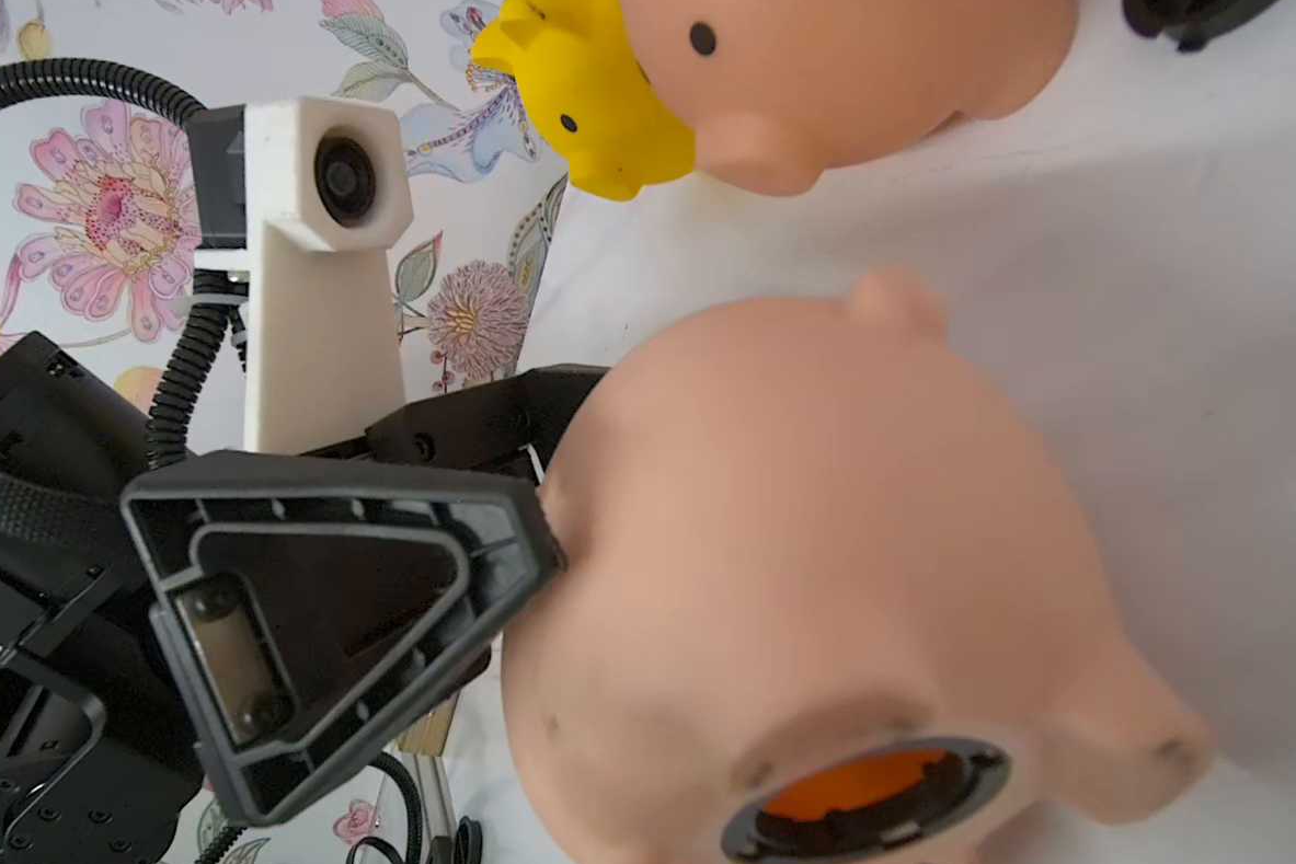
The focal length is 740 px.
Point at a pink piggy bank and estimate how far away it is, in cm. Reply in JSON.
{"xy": [837, 6], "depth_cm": 14.4}
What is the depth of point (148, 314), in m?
0.544
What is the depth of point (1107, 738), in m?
0.096
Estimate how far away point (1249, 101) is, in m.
0.131
